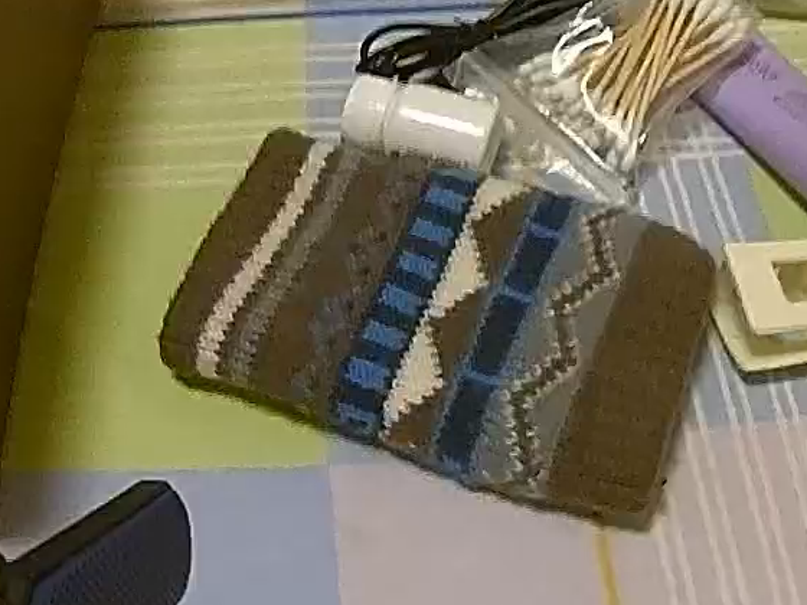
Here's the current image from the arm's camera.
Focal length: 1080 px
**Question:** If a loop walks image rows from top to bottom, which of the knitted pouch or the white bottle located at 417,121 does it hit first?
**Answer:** the white bottle

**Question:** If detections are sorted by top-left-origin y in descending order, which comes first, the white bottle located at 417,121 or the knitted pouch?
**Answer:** the knitted pouch

